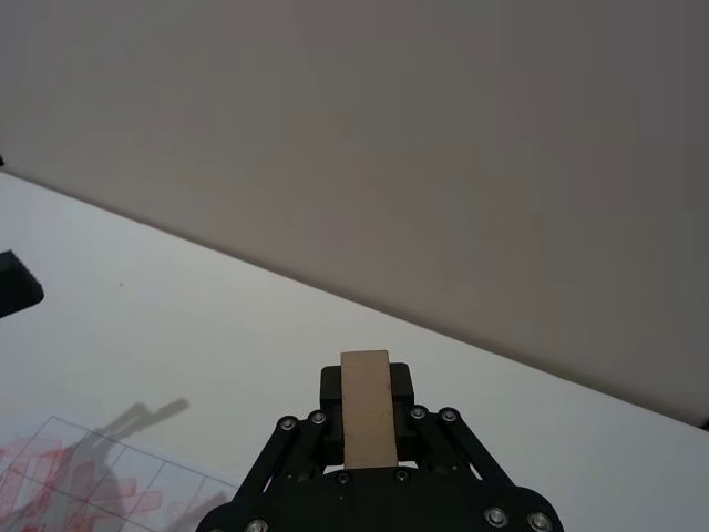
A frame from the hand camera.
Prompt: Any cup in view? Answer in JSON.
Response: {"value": false}

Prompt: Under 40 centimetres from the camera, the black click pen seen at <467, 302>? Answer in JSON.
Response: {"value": null}

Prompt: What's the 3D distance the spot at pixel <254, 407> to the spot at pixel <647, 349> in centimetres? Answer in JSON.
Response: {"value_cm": 28.5}

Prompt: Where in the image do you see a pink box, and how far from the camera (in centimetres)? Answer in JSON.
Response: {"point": null, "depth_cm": null}

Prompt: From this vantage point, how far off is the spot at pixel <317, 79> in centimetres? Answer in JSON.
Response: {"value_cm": 31.4}

